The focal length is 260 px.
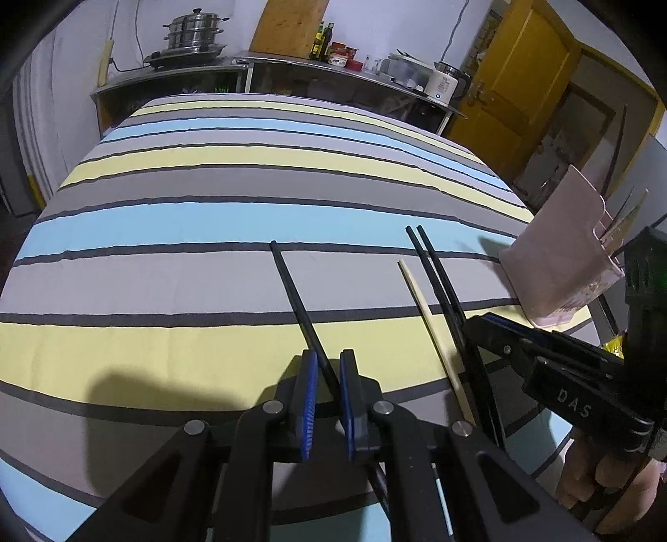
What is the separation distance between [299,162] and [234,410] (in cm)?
22.6

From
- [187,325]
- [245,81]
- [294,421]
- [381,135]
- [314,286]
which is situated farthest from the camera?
[245,81]

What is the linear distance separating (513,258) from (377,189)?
164 millimetres

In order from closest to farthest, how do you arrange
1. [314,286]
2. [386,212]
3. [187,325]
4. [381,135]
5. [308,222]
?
[187,325]
[314,286]
[308,222]
[386,212]
[381,135]

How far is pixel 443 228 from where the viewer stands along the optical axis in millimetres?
234

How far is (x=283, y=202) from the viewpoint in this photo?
192 mm

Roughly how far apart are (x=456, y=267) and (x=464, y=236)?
6.0cm

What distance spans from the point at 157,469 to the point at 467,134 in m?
1.777

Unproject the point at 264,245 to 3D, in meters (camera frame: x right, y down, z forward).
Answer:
(-0.043, -0.030, 0.163)

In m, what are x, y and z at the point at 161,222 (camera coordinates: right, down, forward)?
(-0.121, -0.049, 0.151)

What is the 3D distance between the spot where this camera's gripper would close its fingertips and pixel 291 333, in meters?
0.024

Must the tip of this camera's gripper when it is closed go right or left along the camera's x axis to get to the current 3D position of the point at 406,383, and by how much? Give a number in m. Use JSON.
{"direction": "right", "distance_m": 0.044}

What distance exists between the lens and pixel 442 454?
62 mm

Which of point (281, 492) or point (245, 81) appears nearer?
point (281, 492)

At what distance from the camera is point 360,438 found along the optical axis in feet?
0.225

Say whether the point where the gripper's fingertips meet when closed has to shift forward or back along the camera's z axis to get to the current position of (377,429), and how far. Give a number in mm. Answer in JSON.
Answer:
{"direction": "back", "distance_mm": 57}

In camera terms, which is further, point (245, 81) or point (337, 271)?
point (245, 81)

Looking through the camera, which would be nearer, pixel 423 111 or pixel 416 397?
pixel 416 397

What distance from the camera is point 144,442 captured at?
0.081m

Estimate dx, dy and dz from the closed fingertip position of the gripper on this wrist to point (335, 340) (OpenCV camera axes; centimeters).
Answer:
(0.3, -0.7, 0.9)

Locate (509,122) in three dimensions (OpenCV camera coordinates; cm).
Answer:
(118.7, -111.8, 110.2)

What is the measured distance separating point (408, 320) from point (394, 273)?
0.038 metres

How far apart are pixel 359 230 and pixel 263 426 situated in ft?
0.524

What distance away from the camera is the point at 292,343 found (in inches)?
5.19

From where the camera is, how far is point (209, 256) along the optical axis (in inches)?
5.78

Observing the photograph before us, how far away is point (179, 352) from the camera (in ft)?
0.365

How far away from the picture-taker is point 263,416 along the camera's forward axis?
0.075 meters
